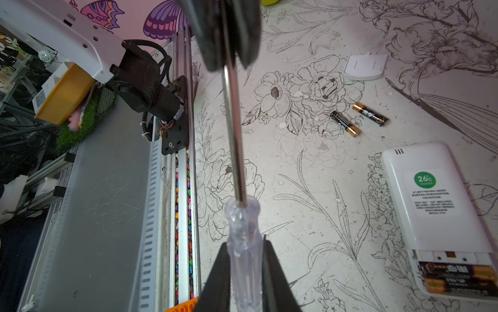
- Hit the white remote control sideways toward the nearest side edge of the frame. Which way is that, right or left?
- Right.
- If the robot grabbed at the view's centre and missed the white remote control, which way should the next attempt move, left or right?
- Right.
